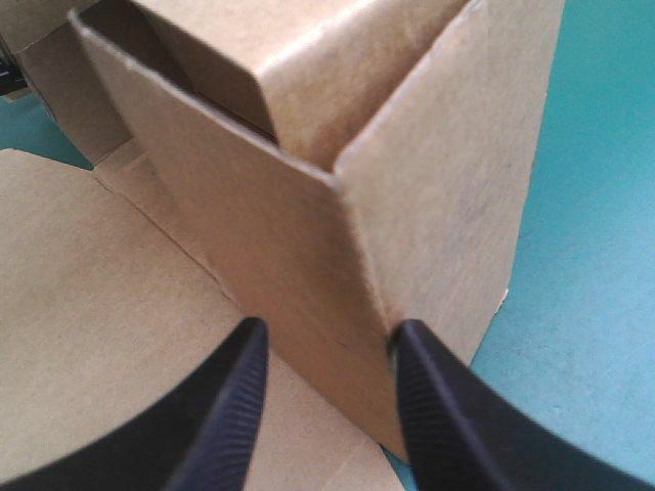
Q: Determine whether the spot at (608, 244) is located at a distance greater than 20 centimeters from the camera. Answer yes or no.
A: Yes.
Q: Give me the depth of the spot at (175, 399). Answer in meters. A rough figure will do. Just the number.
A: 0.08
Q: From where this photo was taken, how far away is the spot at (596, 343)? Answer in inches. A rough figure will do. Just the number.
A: 9
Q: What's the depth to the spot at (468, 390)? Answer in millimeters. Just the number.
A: 87
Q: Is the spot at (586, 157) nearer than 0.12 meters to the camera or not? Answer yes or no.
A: No.
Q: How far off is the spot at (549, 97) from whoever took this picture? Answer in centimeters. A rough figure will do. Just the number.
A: 31
